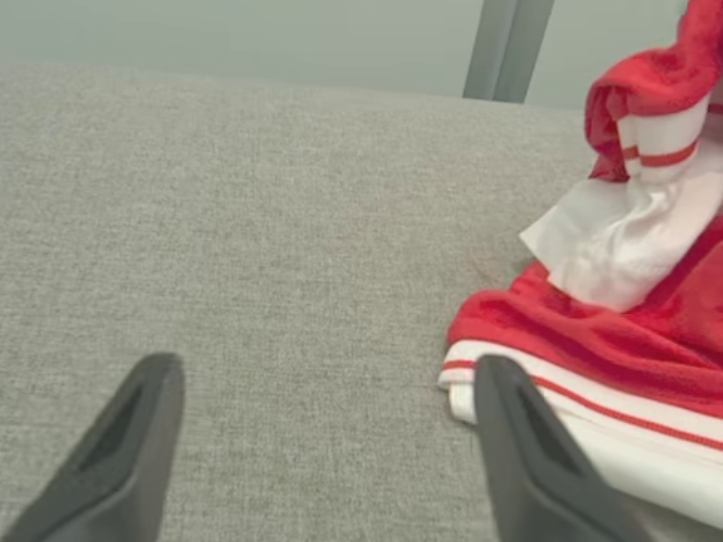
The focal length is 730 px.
is pixel x=602, y=131 closer than 0.5 m to the camera
Answer yes or no.
Answer:
yes
is pixel x=237, y=501 closer than 0.3 m to the camera
Answer yes or no.
Answer:
yes
is pixel x=470, y=37 closer than 1.5 m to the camera
Answer yes or no.
Answer:
yes
